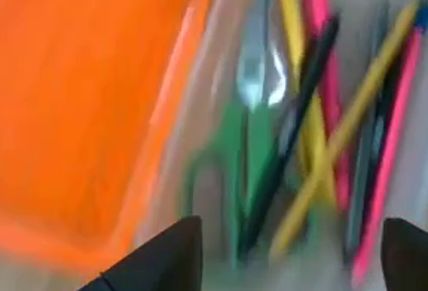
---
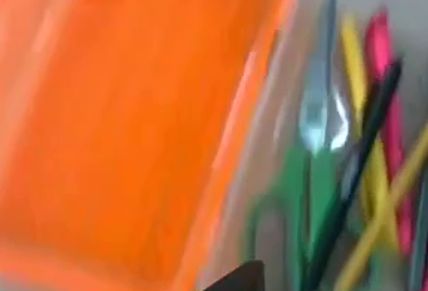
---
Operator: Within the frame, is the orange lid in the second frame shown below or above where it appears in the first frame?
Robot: below
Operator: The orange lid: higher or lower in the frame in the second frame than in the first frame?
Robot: lower
